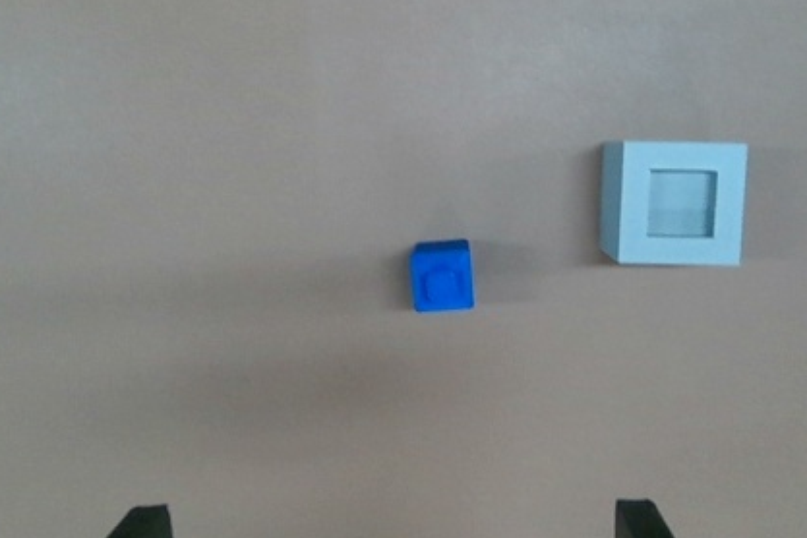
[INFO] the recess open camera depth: 0.553 meters
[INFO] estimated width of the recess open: 0.049 meters
